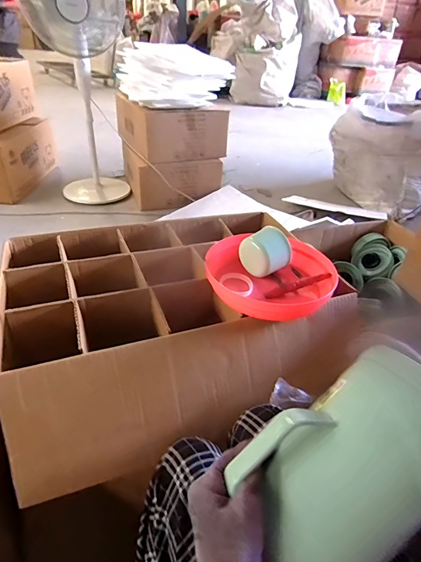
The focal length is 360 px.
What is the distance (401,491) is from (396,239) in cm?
126.7

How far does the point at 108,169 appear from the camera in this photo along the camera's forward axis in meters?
2.626

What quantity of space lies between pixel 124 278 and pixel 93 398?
289 millimetres

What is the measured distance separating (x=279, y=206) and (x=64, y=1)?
1.553 m

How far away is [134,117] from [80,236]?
1.465m

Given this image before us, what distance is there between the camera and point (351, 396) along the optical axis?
0.335 metres

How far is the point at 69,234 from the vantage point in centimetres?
78.5

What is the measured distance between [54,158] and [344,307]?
8.083 feet

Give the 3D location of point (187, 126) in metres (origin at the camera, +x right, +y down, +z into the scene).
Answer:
(-0.129, -0.859, 2.017)

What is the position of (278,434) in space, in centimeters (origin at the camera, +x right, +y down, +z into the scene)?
(6.2, 14.1, 33.3)

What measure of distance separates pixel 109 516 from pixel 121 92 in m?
2.148

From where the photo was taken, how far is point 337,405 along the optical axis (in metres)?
0.338

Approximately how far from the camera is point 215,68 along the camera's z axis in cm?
206.1

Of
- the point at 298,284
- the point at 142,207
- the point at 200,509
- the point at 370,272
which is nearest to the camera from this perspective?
the point at 200,509

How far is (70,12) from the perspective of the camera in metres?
1.610

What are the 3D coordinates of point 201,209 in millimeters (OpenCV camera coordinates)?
(-49, -401, 2037)

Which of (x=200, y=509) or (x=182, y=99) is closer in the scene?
(x=200, y=509)

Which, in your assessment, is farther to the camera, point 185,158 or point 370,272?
point 185,158

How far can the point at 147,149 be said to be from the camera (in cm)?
197.4

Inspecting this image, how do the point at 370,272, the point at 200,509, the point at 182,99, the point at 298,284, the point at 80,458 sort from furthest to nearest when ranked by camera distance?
the point at 182,99, the point at 370,272, the point at 298,284, the point at 80,458, the point at 200,509

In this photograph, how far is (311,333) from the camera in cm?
65.6

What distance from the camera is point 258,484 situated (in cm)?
30.8
